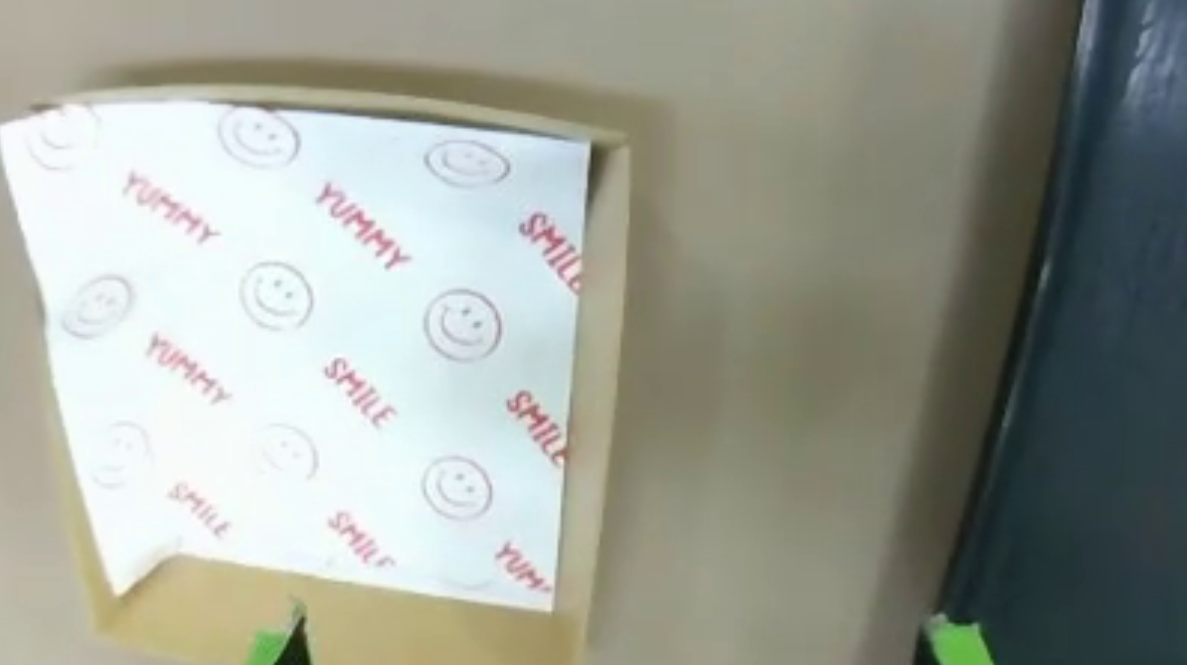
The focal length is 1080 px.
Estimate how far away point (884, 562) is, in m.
0.27
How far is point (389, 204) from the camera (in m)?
0.23
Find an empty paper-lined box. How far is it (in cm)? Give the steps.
Location: (320, 362)
Endpoints: (51, 378), (611, 419)
Span in the image = √((611 - 51)² + (419 - 378)²) = 561 px
Physical span ≈ 13.5 cm
Depth = focal length × physical span / span in the image = 1080 × 13.5 / 561 = 26.0 cm
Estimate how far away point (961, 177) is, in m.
0.23
